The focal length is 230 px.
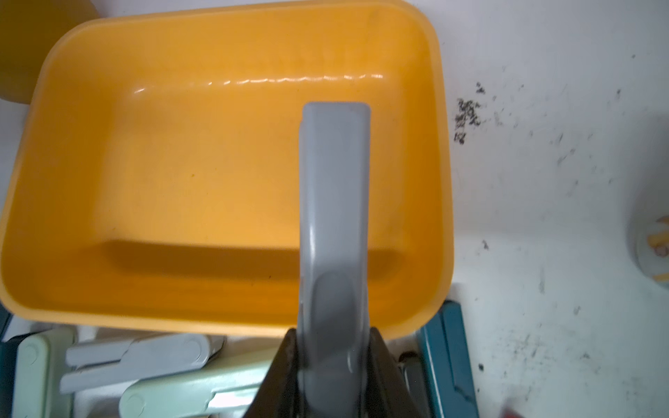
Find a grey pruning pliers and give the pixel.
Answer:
[335,217]

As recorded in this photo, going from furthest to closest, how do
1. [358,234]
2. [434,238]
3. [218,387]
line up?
[218,387] → [434,238] → [358,234]

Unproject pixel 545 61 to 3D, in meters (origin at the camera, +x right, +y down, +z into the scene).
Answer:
(0.223, -0.141, 0.245)

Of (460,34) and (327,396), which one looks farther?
(460,34)

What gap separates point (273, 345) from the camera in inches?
8.74

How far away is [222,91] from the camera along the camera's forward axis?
10.56 inches

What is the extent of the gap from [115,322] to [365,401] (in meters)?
0.19

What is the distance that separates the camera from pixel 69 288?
19.9 centimetres

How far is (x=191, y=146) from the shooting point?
262mm

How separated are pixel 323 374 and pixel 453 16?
1.127ft

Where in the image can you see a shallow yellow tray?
(217, 162)

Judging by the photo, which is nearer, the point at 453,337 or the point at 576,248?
the point at 453,337

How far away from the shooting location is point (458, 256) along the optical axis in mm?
220

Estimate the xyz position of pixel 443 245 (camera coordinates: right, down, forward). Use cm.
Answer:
(7.5, 2.5, 15.8)

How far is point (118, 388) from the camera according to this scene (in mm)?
229

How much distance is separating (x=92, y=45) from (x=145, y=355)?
27.5cm

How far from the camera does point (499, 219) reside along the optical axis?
223mm

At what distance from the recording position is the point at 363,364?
81 mm

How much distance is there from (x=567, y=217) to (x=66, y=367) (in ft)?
1.60
